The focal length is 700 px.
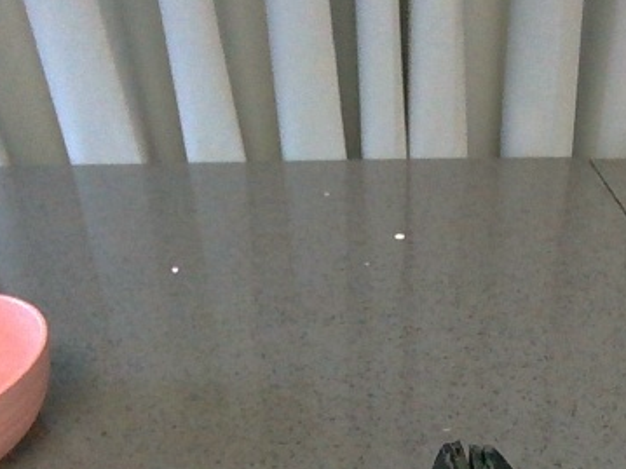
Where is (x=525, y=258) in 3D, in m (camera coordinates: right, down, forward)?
(0.162, 0.018, 0.516)

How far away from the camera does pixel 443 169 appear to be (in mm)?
689

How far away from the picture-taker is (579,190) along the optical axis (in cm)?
62.9

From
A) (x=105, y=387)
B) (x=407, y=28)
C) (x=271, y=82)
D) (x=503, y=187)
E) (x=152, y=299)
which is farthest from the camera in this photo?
(x=271, y=82)

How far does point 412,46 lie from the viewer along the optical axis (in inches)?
27.04

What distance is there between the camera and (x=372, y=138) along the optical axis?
729 millimetres

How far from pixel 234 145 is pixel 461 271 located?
1.084ft

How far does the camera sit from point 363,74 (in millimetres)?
706

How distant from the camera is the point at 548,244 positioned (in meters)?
0.535

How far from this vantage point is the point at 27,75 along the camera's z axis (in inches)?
29.82

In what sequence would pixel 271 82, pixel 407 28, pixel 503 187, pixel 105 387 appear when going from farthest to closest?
pixel 271 82
pixel 407 28
pixel 503 187
pixel 105 387

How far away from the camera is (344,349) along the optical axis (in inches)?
16.80

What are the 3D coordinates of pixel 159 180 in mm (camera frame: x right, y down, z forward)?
(-148, -51, 704)

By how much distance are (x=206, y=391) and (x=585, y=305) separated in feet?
0.832

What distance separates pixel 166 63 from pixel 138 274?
0.283 m

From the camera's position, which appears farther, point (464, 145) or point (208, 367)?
point (464, 145)

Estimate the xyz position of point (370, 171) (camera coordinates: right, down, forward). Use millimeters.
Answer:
(58, -62, 699)

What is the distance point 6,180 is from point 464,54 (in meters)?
0.471

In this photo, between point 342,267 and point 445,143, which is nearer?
point 342,267

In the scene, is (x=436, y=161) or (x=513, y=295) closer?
(x=513, y=295)

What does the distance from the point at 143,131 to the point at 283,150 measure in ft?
0.484

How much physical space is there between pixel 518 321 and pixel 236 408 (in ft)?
0.622

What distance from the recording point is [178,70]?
718 mm
